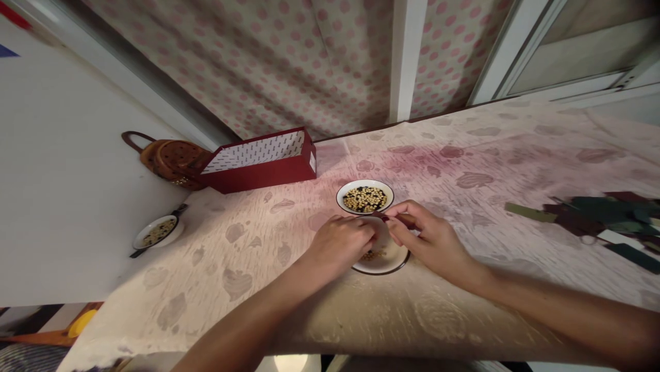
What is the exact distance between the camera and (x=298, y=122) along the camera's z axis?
70.6cm

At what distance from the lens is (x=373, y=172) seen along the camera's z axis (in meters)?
0.427

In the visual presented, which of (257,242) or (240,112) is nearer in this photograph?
(257,242)

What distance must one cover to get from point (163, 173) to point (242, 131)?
0.379 meters

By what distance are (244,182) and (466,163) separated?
1.893ft

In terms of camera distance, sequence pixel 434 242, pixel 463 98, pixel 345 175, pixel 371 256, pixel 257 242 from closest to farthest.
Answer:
pixel 434 242 → pixel 371 256 → pixel 257 242 → pixel 345 175 → pixel 463 98

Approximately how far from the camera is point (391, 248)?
0.271 m

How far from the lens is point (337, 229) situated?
230 mm

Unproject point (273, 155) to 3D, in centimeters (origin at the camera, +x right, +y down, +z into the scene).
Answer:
(-18.8, -14.3, 61.4)

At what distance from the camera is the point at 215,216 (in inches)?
17.85

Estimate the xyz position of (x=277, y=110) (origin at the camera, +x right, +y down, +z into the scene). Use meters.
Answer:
(-0.184, -0.396, 0.653)

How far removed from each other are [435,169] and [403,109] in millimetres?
349

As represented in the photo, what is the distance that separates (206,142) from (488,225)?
900mm

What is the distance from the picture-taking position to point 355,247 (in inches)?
8.31

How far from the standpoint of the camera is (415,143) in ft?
1.543

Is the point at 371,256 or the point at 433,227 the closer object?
the point at 433,227

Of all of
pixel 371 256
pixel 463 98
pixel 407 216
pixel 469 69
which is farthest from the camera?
pixel 463 98

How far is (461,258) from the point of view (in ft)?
0.562

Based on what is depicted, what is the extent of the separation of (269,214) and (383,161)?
1.166 feet

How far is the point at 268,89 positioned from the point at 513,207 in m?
0.777

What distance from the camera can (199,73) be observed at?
0.531 meters

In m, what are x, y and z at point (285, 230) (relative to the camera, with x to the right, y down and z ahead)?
(-0.082, 0.138, 0.359)

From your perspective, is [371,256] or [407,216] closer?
[407,216]
